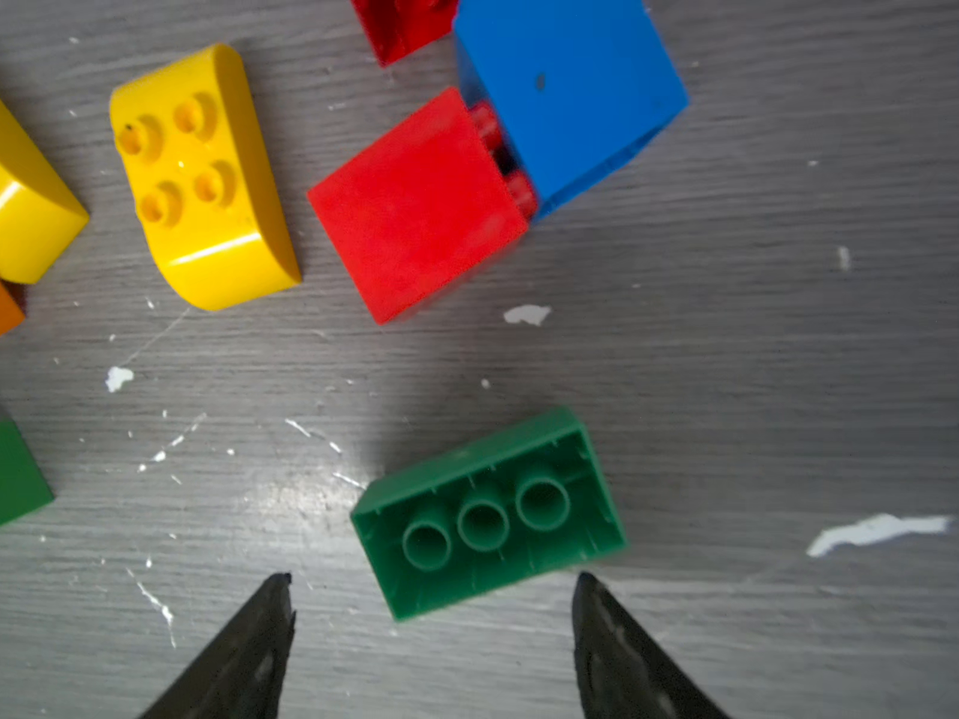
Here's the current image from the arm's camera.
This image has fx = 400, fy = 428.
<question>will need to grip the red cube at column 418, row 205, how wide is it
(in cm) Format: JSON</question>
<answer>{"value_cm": 3.7}</answer>
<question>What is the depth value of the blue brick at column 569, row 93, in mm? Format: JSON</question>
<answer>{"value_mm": 78}</answer>
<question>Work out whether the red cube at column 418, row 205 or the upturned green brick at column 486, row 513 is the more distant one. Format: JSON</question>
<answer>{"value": "upturned green brick"}</answer>
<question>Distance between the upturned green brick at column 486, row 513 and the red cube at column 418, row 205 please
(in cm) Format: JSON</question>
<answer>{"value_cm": 7.5}</answer>
